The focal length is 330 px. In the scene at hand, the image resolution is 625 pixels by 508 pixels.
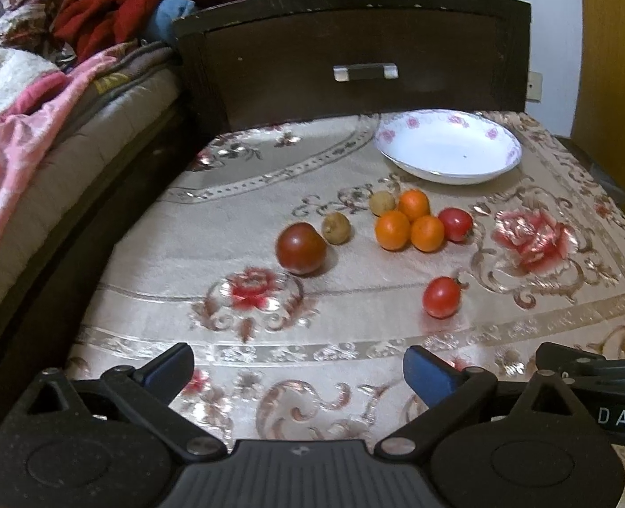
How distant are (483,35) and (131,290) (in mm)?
557

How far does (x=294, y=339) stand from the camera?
0.231 metres

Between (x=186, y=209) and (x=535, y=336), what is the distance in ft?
1.206

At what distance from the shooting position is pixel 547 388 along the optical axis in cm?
7.0

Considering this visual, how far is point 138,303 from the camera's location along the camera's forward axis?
0.859 ft

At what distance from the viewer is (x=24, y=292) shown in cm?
19.0

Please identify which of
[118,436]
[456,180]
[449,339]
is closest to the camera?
[118,436]

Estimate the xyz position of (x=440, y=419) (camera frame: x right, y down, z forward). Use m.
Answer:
(0.031, 0.039, 0.067)

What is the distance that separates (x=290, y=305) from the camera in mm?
254

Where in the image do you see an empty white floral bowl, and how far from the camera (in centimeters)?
[448, 145], 38.5 centimeters

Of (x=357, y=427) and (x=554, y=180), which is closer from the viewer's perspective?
(x=357, y=427)

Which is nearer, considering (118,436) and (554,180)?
(118,436)

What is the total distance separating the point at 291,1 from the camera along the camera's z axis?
14.09 inches

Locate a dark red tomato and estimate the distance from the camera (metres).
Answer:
(302, 249), 0.255 metres

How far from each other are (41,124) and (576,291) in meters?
0.497

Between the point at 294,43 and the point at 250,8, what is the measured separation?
0.084 meters

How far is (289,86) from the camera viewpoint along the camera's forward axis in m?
0.450

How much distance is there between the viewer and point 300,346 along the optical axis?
226 mm

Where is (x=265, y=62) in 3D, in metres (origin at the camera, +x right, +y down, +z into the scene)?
(-0.066, -0.282, 0.426)
